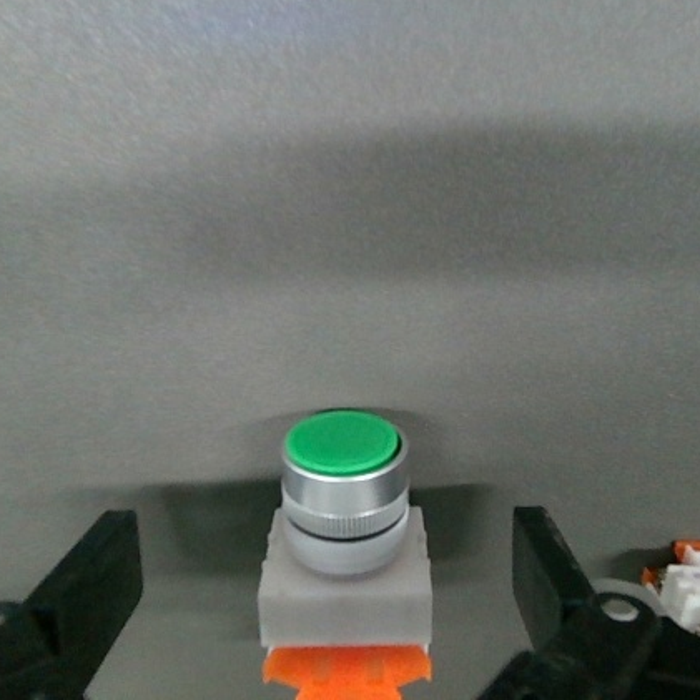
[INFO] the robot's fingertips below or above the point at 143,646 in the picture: above
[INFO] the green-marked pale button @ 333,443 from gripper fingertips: 4.1 cm
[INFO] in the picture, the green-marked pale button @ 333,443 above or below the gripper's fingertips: above
